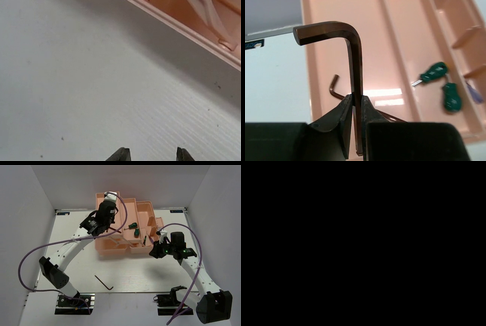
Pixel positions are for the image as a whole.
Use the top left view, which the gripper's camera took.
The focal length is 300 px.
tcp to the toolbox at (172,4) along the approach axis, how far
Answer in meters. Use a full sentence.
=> To be level with the toolbox at (172,4), the gripper must still advance 0.182 meters.
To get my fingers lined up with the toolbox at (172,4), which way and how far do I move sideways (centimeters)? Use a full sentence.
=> The lateral move that lines the hand up with the toolbox at (172,4) is 1.2 centimeters to the right.
